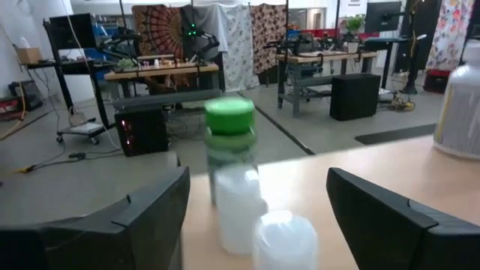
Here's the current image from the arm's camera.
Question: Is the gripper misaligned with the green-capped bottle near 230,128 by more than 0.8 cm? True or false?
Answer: True

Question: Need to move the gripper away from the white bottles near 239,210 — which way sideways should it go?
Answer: Right

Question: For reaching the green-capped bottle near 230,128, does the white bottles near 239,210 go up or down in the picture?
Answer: Up

